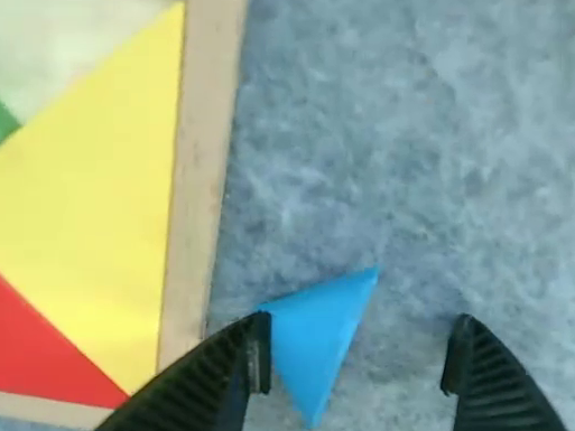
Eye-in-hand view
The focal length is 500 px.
Operator: Is the spot at <420, 408> more in the foreground than the spot at <552, 44>?
Robot: No.
Operator: Is the spot at <84, 302> more in the foreground than the spot at <159, 3>?
Robot: No.
Operator: Check whether the distance from the camera to the spot at <380, 75> is below 0.066 m.
Robot: No.
Operator: the depth at the spot at <243, 40>? No need to be exact.
Robot: Around 0.10 m.
Operator: the camera and the spot at <479, 371> more than 0.2 m apart?
Robot: No.
